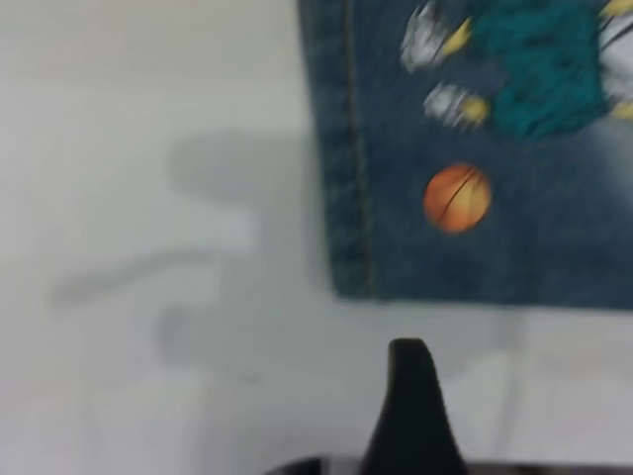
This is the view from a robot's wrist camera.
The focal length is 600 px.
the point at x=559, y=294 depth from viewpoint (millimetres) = 265
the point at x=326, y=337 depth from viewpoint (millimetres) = 255
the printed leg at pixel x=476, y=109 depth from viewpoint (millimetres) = 256
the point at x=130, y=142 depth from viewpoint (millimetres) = 242
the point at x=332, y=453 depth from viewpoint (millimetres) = 255
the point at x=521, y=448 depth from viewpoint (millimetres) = 267
